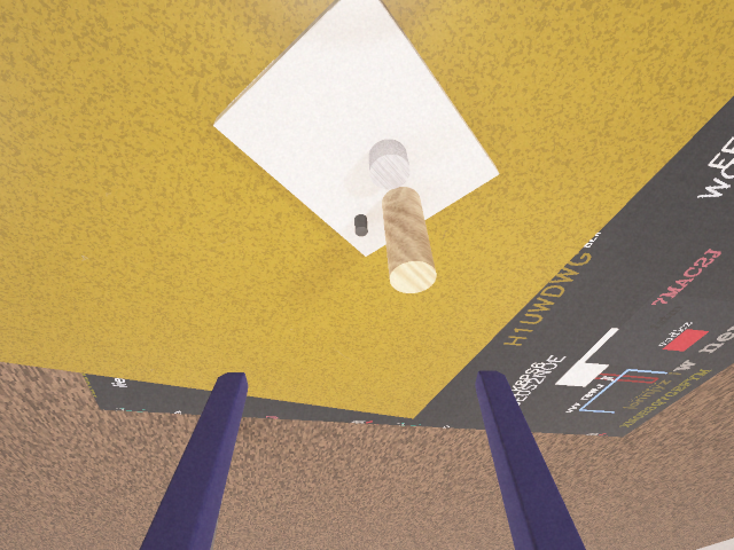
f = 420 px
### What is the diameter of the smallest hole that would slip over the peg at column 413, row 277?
0.025 m.

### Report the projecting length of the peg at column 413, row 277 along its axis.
0.067 m.

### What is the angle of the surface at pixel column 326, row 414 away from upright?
90 degrees.

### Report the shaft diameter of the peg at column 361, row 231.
0.008 m.

